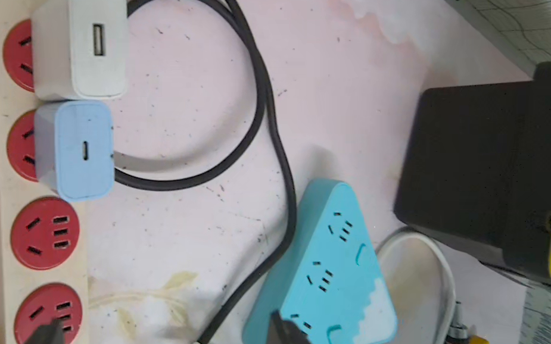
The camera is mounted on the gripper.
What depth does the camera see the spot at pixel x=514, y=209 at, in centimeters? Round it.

39 cm

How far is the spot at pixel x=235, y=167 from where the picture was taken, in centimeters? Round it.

31 cm

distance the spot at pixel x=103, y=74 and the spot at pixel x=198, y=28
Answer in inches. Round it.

6 in

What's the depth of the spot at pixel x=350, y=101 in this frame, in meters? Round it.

0.41 m

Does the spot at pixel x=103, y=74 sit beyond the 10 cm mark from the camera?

yes

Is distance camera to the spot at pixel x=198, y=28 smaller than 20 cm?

no

